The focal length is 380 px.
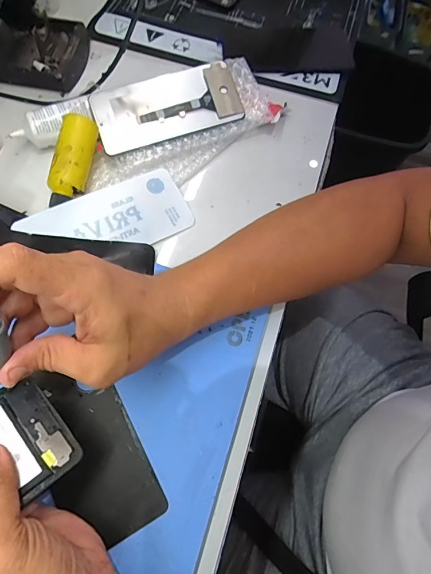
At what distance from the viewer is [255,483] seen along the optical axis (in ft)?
1.726

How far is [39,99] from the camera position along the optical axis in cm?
44.2

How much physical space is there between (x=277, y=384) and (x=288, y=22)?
532 mm

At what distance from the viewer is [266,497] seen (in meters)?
0.502

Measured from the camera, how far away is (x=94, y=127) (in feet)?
1.240

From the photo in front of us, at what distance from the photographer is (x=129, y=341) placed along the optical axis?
23.6cm

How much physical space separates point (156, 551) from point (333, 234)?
0.279 m

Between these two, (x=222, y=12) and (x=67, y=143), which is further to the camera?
(x=222, y=12)

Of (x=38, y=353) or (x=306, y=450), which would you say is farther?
(x=306, y=450)

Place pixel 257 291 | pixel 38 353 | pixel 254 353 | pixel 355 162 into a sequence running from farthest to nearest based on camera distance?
1. pixel 355 162
2. pixel 254 353
3. pixel 257 291
4. pixel 38 353

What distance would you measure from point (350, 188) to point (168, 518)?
1.009 ft

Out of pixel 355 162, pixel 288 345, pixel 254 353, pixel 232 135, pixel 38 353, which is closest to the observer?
pixel 38 353

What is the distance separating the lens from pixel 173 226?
0.382 metres

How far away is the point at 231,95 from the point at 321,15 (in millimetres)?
242

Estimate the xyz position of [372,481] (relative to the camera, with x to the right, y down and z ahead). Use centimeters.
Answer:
(14.4, 17.9, 35.6)

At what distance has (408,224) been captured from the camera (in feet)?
1.089

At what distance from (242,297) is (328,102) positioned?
12.22 inches

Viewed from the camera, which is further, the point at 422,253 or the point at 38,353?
the point at 422,253

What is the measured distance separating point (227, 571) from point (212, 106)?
1.703 feet

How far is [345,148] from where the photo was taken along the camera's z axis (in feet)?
2.825

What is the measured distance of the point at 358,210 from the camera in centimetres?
32.7

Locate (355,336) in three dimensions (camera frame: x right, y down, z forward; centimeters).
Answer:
(19.3, 6.8, 52.6)

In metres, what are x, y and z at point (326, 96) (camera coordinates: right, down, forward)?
(0.138, -0.238, 0.464)
